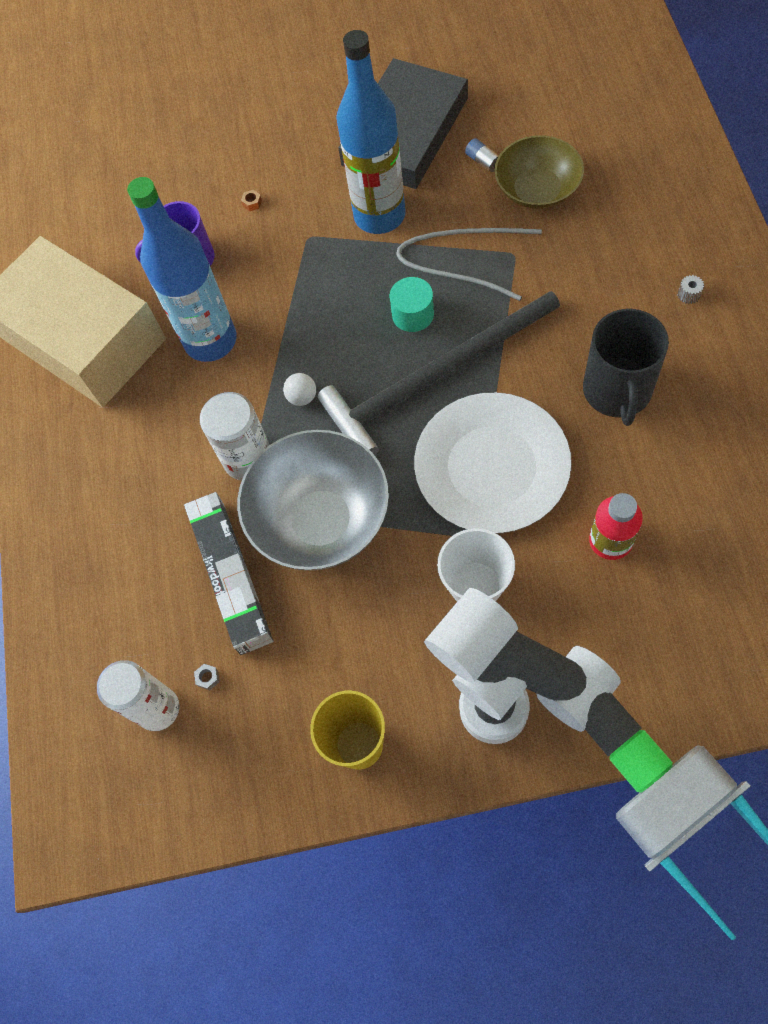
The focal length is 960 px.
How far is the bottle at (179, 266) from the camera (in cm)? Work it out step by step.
Physical size ~ 7.4 cm
Edge pixels: (150, 282), (204, 254)
Size in pixels = sqrt((204 - 150)**2 + (282 - 254)**2) = 61 px
Distance from the camera = focal length * physical size / size in pixels = 960 * 7.4 / 61 = 116.5 cm
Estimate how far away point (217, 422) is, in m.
1.143
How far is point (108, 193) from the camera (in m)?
1.457
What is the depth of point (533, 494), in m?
1.194
